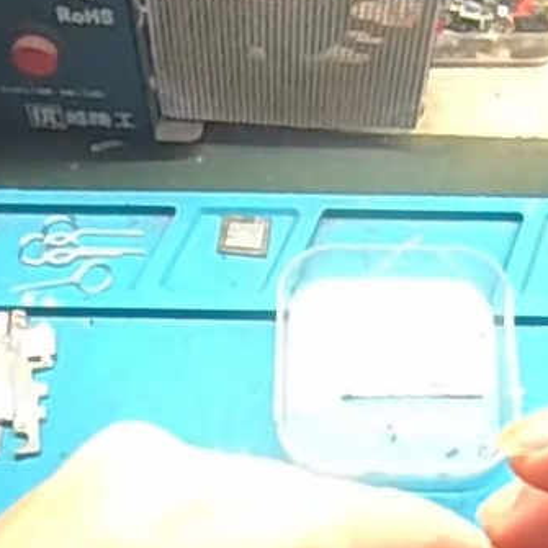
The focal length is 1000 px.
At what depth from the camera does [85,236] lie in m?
0.303

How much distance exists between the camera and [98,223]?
30.5 centimetres

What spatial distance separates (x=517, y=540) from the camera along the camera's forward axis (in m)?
0.160

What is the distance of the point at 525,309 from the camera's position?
28.3 centimetres

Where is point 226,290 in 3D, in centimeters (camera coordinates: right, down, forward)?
(-1.4, 0.5, 29.0)

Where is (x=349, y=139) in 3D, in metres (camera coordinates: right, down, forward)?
(0.024, -0.043, 0.325)

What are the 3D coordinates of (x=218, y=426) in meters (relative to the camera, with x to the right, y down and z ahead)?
(-0.015, 0.041, 0.270)

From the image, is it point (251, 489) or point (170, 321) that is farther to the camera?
point (170, 321)

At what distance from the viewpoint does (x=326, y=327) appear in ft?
0.907

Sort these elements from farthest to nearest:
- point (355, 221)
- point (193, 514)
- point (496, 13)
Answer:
1. point (496, 13)
2. point (355, 221)
3. point (193, 514)

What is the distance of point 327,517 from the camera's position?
5.90 inches

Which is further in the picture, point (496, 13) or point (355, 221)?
point (496, 13)

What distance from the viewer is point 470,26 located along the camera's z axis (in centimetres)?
33.6

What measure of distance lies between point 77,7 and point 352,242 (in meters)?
0.101

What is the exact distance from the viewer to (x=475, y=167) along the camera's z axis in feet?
1.041

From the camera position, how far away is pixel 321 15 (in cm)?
28.1

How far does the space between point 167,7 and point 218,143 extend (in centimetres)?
5.5

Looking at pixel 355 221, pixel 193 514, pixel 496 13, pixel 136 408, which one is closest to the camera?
pixel 193 514

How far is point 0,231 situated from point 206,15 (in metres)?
0.089

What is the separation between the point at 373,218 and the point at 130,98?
8.0cm

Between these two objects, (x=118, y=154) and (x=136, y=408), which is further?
(x=118, y=154)

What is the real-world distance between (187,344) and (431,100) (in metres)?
0.118

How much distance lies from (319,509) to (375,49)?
17.7 cm
